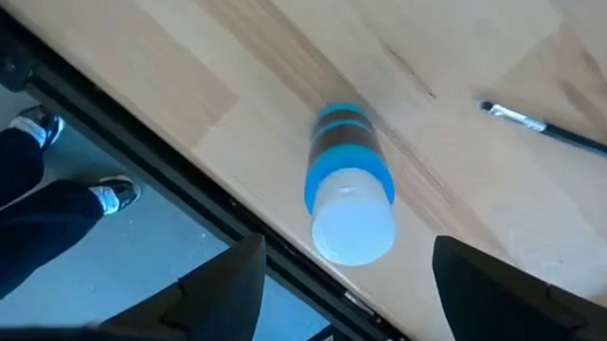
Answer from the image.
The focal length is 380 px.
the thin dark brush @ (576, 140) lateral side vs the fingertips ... right
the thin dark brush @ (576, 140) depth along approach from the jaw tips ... 103 mm
